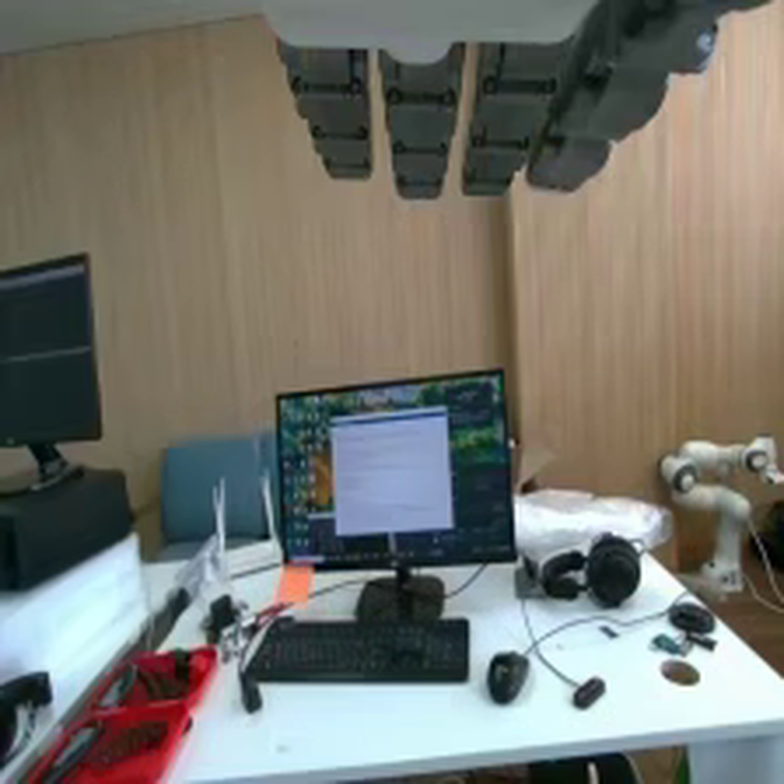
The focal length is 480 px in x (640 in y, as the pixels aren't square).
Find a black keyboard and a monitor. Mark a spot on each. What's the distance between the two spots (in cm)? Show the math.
Black keyboard: pixel (292, 652), depth ≈ 98.4 cm
Monitor: pixel (397, 474), depth ≈ 110.2 cm
Difference across the image ≈ 34.0 cm
Depth difference = 110.2 − 98.4 = 11.8 cm
Distance = √(difference across the image² + depth difference²) = √(34.0² + 11.8²) = 36.0 cm
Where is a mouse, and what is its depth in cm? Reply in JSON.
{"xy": [509, 673], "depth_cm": 82.8}
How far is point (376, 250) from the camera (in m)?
2.846
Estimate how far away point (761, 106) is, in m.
2.655
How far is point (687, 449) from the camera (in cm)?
249.8
